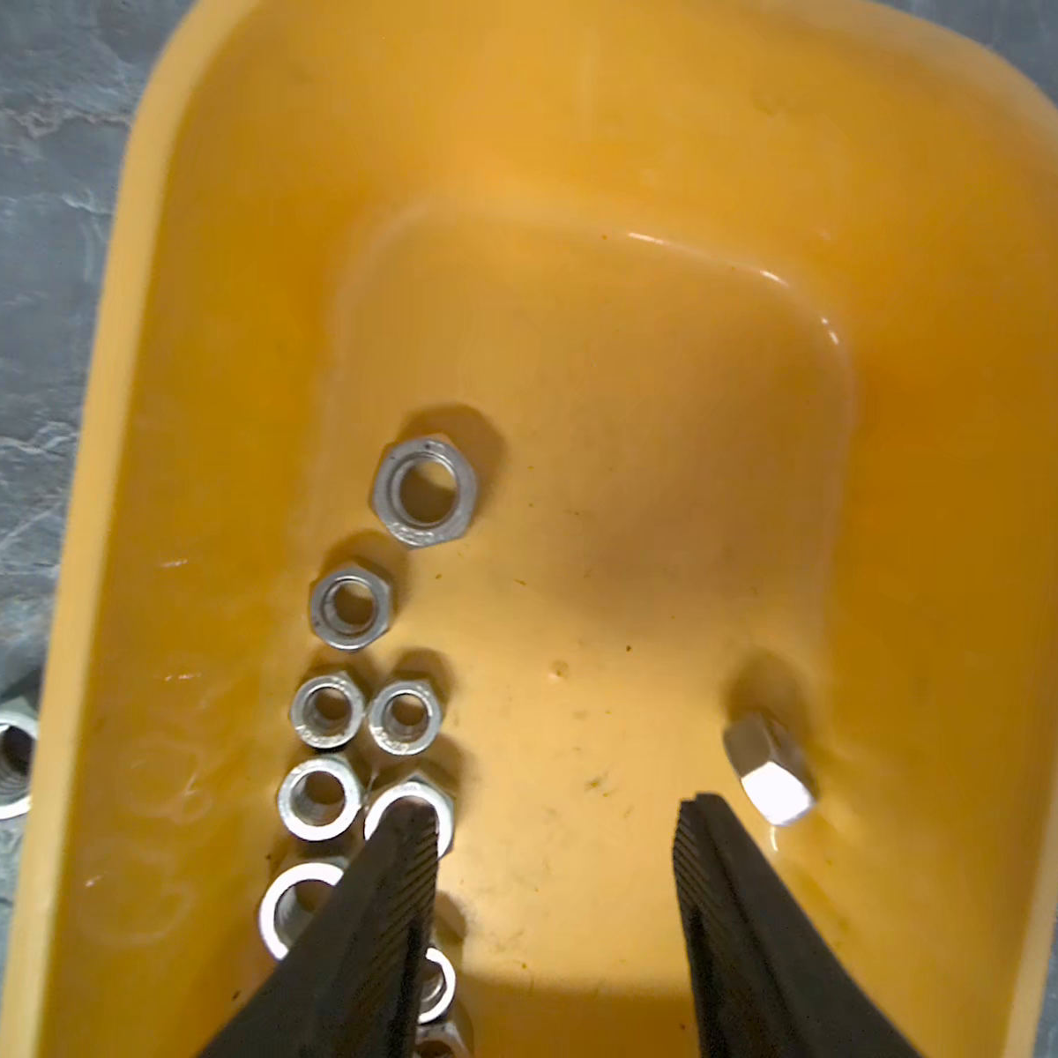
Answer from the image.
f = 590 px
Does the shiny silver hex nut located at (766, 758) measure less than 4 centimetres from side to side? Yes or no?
Yes
